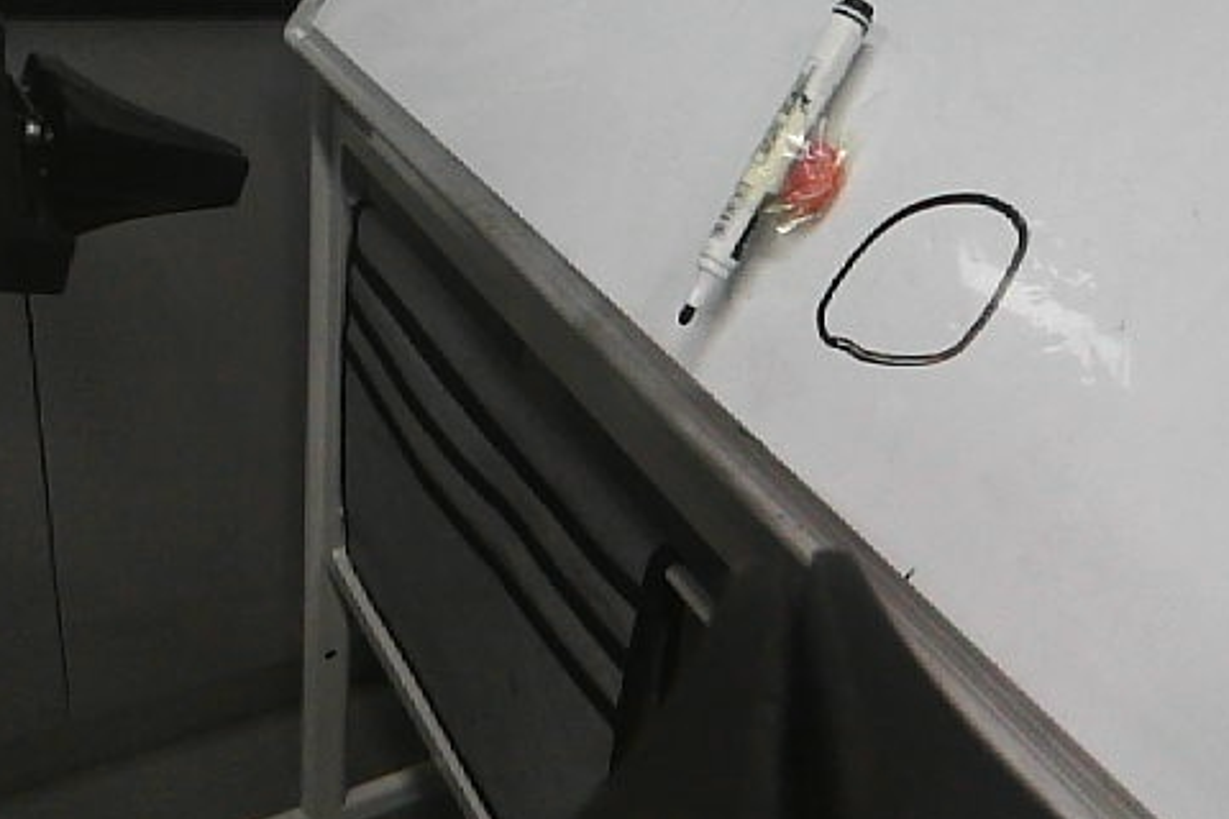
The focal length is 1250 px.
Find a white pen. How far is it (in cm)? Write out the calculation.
Location: (823, 72)
Opposite edges: (683, 322), (862, 0)
Apparent size = √((862 - 683)² + (322 - 0)²) = 368 px
True size ≈ 13.8 cm
Distance from the camera = focal length × true size / apparent size = 1250 × 13.8 / 368 = 46.9 cm
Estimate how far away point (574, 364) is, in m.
0.550
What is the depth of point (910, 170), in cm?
44.7
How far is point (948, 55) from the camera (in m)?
0.454
